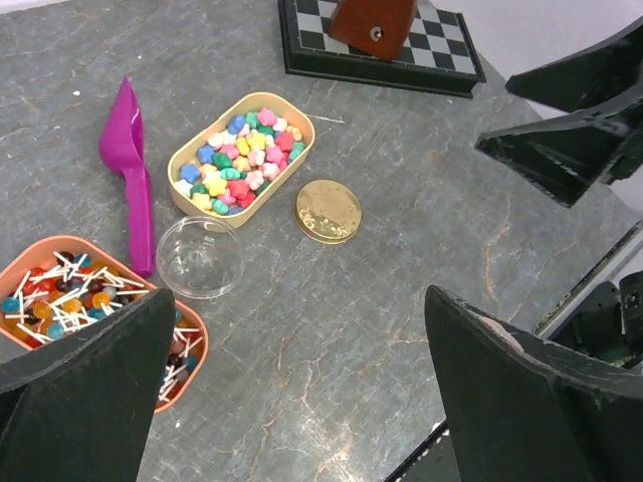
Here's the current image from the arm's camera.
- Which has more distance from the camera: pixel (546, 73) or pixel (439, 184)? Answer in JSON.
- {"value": "pixel (439, 184)"}
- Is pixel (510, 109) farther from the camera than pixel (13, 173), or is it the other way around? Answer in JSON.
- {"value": "pixel (510, 109)"}
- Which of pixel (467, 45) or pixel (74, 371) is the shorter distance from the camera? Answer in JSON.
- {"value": "pixel (74, 371)"}
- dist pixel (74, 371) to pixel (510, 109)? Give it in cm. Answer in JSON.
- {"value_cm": 78.6}
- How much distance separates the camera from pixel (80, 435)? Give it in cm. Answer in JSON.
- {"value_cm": 8.4}
